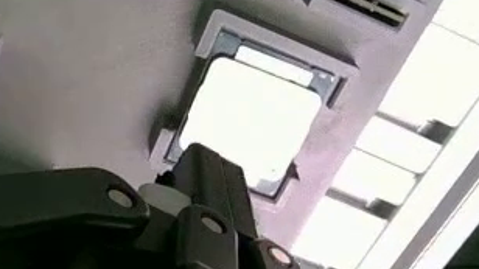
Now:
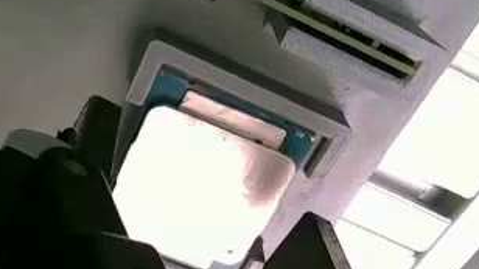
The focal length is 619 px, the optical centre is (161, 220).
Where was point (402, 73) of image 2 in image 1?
[395, 22]
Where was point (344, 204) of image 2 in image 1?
[358, 133]
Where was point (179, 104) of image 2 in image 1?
[234, 56]
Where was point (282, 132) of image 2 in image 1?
[310, 75]
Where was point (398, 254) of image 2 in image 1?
[402, 176]
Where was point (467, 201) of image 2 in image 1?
[453, 129]
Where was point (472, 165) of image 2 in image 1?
[455, 100]
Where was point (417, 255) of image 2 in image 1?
[417, 177]
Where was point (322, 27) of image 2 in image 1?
out of view
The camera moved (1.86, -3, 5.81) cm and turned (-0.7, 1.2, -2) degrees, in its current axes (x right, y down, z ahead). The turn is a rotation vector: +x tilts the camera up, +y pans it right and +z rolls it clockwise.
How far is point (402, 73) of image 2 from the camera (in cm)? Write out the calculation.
Same point in image 1: (395, 22)
Lens distortion: small
Corrected for the turn = (395, 22) rotated by (0.7, -1.2, 2) degrees = (388, 23)
Parallax in y = 23 − 73 = -50 px
Pixels from centre = 23 − 220 = -197 px
Depth = (focal length × move down − pixels from centre × move ahead) ÷ parallax = (619 × (-3) − (-197) × 5.81) ÷ (-50) = (-1857 − (-1144.57)) ÷ (-50) = -712.43 ÷ (-50) = 14.2 cm
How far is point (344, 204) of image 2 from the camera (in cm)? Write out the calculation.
Same point in image 1: (358, 133)
Lens distortion: small
Corrected for the turn = (358, 133) rotated by (0.7, -1.2, 2) degrees = (347, 133)
Parallax in y = 133 − 204 = -71 px
Pixels from centre = 133 − 220 = -87 px
Depth = (focal length × move down − pixels from centre × move ahead) ÷ parallax = (619 × (-3) − (-87) × 5.81) ÷ (-71) = (-1857 − (-505.47)) ÷ (-71) = -1351.53 ÷ (-71) = 19.0 cm
